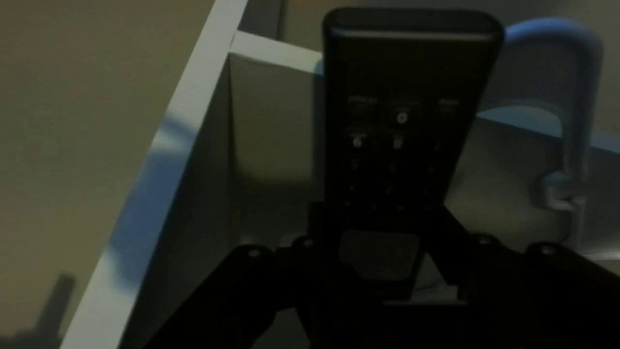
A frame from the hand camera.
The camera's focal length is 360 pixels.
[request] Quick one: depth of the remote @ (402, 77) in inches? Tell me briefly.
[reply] 4.0 inches or so.
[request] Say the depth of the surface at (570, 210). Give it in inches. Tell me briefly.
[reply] Depth: 8.0 inches.
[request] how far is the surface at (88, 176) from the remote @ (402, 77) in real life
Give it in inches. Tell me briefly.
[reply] Roughly 19.1 inches.
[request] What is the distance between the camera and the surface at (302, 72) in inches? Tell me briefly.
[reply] Close to 5.7 inches.
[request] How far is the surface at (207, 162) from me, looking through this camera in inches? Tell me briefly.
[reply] Looks like 5.8 inches.
